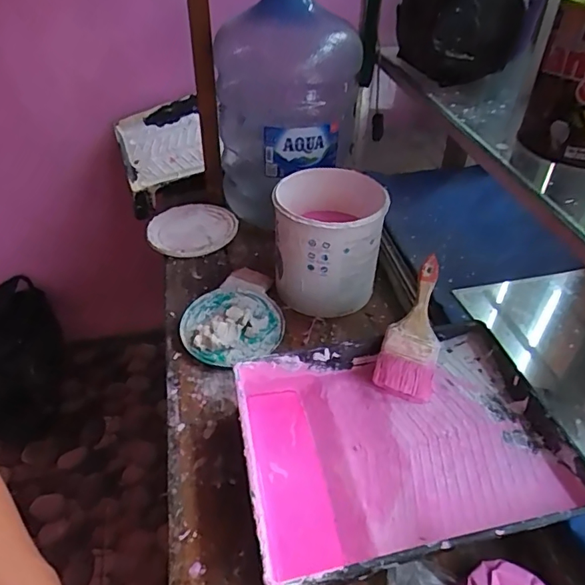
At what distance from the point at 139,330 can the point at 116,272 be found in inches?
8.55

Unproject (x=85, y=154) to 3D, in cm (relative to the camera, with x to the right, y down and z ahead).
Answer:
(-59.0, -39.2, 141.1)

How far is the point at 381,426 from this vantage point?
0.613m

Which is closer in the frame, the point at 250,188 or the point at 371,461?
the point at 371,461

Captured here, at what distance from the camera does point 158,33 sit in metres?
1.114

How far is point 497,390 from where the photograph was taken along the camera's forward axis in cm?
63.3

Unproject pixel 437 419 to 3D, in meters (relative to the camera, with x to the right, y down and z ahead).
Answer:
(0.178, 0.156, 0.609)

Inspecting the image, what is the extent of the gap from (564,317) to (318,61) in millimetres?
784

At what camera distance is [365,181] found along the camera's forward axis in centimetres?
81.0

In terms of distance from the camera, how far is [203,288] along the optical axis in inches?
34.05

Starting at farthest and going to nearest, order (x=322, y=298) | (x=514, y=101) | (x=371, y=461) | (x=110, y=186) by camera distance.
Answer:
(x=110, y=186) > (x=322, y=298) > (x=514, y=101) > (x=371, y=461)

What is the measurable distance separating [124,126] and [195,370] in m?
0.804

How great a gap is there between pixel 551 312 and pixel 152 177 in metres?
0.982

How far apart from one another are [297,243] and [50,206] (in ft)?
3.459

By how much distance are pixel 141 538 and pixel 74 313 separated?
2.413 feet

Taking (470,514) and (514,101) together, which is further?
(514,101)

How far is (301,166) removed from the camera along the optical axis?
877mm

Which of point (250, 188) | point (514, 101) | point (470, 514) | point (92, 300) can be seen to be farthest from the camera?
point (92, 300)

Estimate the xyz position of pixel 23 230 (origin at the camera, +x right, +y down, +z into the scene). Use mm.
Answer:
(-816, -187, 1503)

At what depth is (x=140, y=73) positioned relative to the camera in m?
1.241

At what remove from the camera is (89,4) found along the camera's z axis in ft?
3.779

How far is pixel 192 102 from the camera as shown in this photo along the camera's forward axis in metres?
1.258

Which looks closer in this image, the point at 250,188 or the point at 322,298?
the point at 322,298
